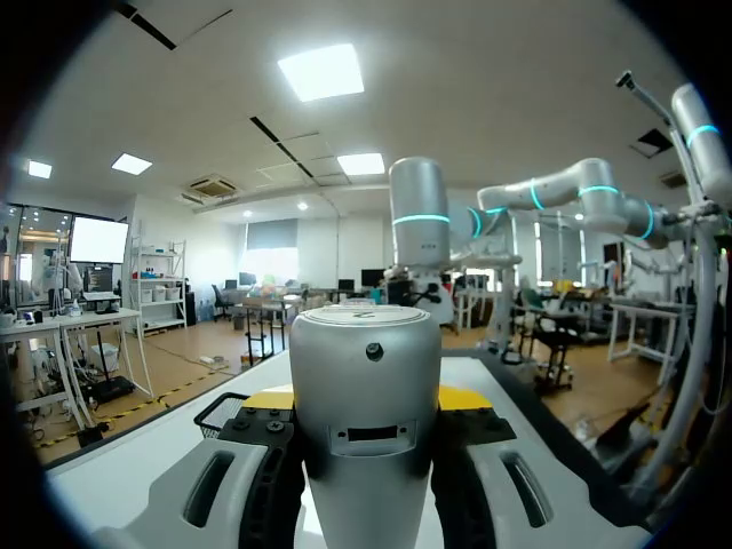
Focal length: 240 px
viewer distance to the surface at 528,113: 5 feet
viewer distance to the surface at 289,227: 16 feet
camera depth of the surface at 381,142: 9 feet
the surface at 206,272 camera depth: 15 feet
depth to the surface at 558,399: 5 feet
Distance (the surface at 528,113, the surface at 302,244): 15 feet
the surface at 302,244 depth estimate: 16 feet
